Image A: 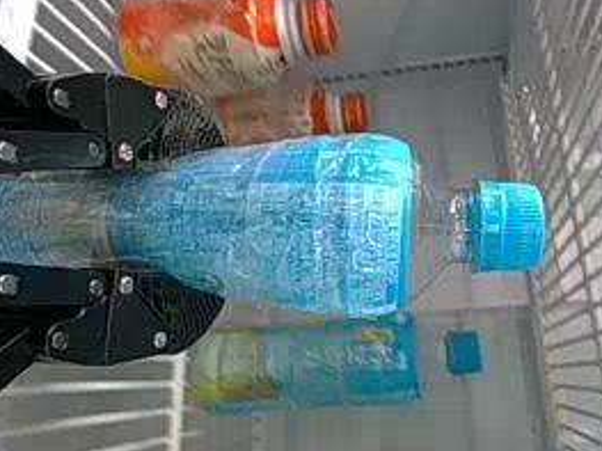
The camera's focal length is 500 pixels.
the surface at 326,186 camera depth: 13.9 cm
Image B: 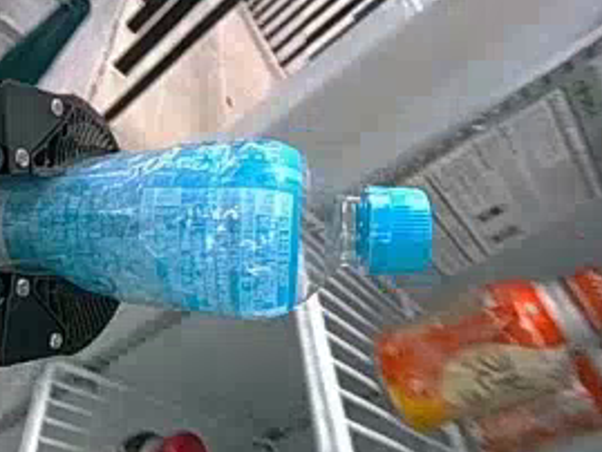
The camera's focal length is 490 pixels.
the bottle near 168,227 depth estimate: 13.6 cm
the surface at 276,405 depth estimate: 57.7 cm
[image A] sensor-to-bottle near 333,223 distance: 13.7 cm
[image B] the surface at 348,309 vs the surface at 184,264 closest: the surface at 184,264
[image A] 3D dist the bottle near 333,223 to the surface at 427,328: 39.5 cm
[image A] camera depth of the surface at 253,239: 14.6 cm
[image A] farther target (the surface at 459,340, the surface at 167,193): the surface at 459,340
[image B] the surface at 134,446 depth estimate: 34.4 cm
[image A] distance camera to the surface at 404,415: 48.6 cm
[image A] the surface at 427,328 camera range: 49.8 cm
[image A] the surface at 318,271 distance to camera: 14.0 cm
